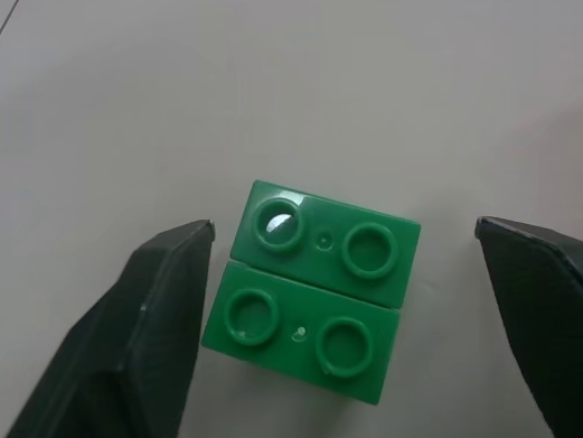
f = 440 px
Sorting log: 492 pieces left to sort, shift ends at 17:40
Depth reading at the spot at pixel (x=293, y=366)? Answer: Approximately 8.6cm.
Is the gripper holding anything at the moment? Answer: No, its fingers are open and not gripping anything.
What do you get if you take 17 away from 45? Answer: Taking 17 away from 45 leaves 28.
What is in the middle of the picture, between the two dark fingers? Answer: Two green plastic toy bricks with round studs are there, side by side.
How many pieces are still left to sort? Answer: 492 pieces
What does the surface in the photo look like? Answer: It is a plain, smooth, light grey surface.
